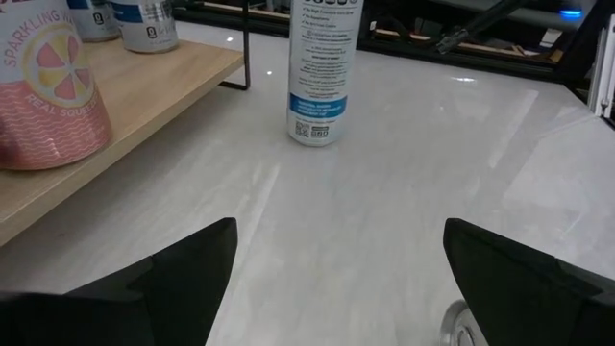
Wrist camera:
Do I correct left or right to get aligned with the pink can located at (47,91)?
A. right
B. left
B
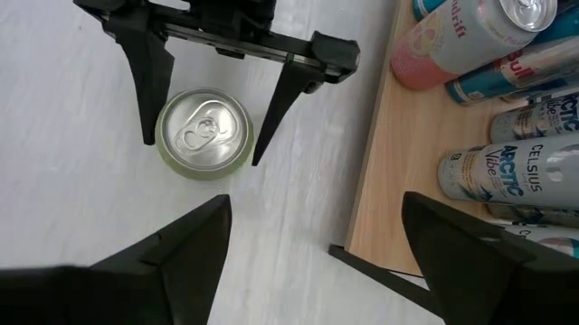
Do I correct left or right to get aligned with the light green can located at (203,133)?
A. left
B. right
A
